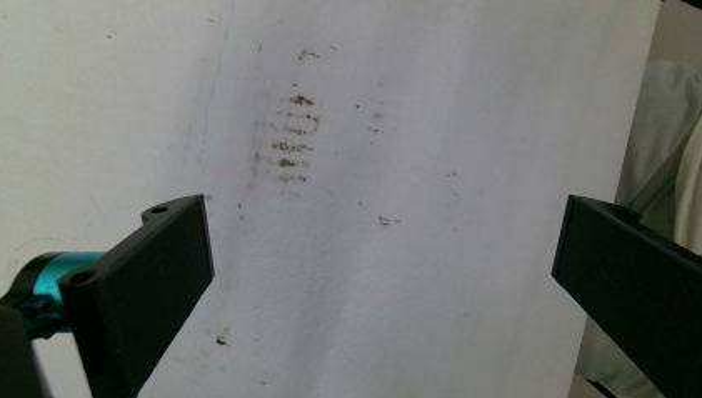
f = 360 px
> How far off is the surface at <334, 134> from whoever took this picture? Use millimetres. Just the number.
256
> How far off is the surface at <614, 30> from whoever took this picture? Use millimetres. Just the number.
260
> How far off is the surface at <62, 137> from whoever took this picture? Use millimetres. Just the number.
251
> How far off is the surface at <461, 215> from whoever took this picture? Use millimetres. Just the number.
259
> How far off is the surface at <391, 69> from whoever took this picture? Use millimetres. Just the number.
256
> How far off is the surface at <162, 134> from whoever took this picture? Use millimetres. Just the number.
252
